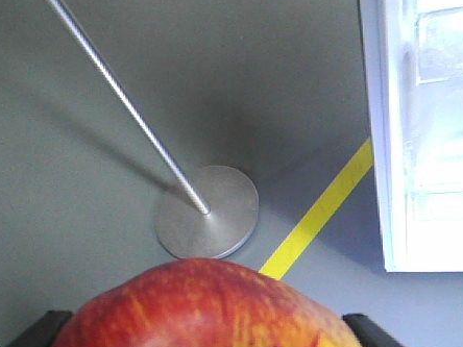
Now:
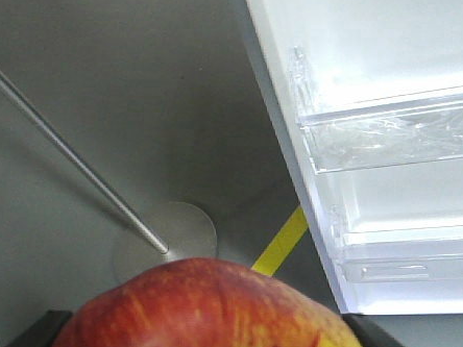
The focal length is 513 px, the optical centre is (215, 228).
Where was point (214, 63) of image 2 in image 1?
[255, 30]
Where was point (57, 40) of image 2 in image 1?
[94, 9]
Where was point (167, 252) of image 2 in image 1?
[208, 214]
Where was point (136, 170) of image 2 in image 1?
[175, 135]
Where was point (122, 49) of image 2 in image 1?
[160, 18]
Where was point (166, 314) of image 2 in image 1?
moved
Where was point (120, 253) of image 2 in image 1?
[160, 214]
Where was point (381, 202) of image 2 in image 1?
[461, 136]
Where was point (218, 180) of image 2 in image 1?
[260, 144]
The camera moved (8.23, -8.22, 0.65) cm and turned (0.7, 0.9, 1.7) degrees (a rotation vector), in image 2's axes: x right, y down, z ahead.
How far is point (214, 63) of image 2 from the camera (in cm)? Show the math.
Same point in image 1: (255, 30)
Lens distortion: small
Corrected for the turn = (255, 30) rotated by (-0.7, -0.9, -1.7) degrees = (241, 36)
Parallax in x = 241 − 214 = 27 px
Pixels from centre = 241 − 215 = 26 px
Depth = (focal length × move right − pixels from centre × move ahead) / parallax = (513 × 8.23 − 26 × 0.65) / 27 = (4221.99 − 16.9) / 27 = 4205.09 / 27 = 155.7 cm
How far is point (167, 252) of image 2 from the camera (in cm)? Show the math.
Same point in image 1: (208, 214)
Lens distortion: small
Corrected for the turn = (208, 214) rotated by (-0.7, -0.9, -1.7) degrees = (200, 221)
Parallax in x = 200 − 167 = 33 px
Pixels from centre = 200 − 215 = -15 px
Depth = (focal length × move right − pixels from centre × move ahead) / parallax = (513 × 8.23 − (-15) × 0.65) / 33 = (4221.99 − (-9.75)) / 33 = 4231.74 / 33 = 128.2 cm
